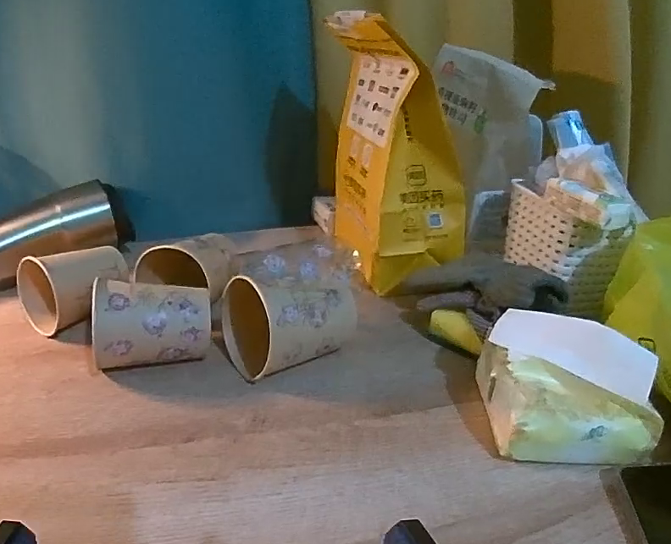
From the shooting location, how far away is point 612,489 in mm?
299

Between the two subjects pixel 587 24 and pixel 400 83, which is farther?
pixel 587 24

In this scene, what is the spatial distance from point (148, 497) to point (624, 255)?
1.285 feet

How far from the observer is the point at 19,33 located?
46.2cm

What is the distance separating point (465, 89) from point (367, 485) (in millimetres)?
422

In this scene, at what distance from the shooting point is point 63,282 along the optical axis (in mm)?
380

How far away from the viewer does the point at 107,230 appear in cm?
50.5

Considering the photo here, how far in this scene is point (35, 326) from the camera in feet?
1.338

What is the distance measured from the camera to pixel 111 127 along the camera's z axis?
0.551 metres

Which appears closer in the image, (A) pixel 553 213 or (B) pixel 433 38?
(A) pixel 553 213

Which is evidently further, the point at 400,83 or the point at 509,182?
the point at 509,182

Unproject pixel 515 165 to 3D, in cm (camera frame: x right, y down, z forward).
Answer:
(18.6, -11.4, 50.9)

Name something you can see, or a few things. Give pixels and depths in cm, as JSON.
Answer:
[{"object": "white basket", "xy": [557, 237], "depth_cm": 43.7}, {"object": "wooden table", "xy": [133, 474], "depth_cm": 27.7}, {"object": "tissue pack", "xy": [565, 398], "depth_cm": 30.8}, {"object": "steel tumbler", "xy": [48, 233], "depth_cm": 47.2}, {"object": "yellow pouch", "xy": [396, 169], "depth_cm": 46.6}]

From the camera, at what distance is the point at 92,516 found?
0.797 feet

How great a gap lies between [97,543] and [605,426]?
0.318 metres

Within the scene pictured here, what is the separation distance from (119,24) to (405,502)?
1.767 ft

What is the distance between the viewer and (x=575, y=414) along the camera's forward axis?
0.996 ft

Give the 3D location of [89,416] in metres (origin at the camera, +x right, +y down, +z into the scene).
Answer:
(-0.166, 0.096, 0.317)
